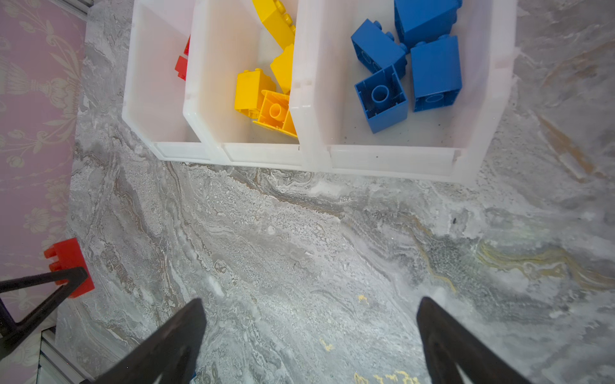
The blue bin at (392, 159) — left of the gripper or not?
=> No
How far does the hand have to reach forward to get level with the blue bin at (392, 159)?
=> 9.5 centimetres
